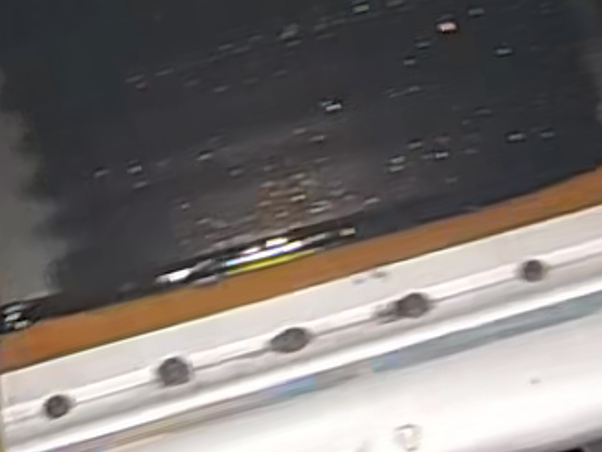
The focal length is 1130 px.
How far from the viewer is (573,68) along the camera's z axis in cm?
51.1

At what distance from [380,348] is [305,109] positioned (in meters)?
0.125

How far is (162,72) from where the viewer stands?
1.673 feet

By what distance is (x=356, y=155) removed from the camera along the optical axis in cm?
50.6

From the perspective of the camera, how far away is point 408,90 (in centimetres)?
51.2

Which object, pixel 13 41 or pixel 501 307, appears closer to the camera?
pixel 501 307

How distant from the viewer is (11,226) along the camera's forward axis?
0.489 m

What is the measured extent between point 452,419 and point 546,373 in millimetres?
42

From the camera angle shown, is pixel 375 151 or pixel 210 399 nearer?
pixel 210 399

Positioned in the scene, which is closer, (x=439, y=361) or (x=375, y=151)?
(x=439, y=361)

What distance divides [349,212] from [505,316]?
3.51 inches

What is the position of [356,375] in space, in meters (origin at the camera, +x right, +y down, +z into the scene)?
(0.022, 0.059, 0.442)

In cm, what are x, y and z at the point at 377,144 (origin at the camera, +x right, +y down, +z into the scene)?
(3.4, -3.7, 50.8)

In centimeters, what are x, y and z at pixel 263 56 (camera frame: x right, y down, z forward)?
(-1.7, -7.8, 51.7)

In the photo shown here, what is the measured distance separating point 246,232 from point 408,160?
0.079 metres

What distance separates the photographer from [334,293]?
1.535 ft

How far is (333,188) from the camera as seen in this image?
1.648 ft

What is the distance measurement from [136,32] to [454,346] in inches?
7.98

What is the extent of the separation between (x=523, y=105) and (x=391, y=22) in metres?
0.072

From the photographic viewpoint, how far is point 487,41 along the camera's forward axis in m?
0.517

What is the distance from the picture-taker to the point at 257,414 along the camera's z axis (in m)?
0.437
